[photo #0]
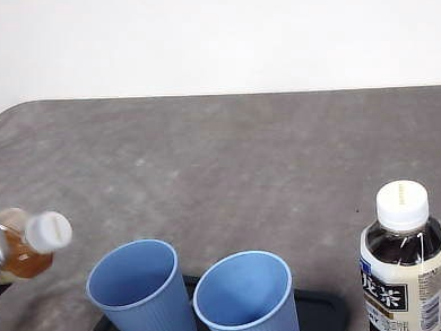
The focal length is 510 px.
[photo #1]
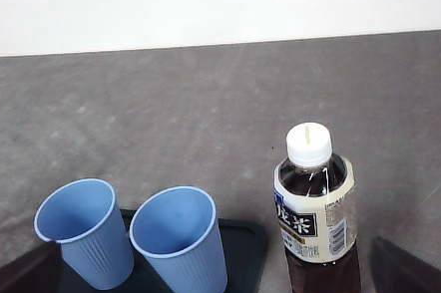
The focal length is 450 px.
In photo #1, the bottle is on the right.
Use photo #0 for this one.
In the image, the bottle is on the right.
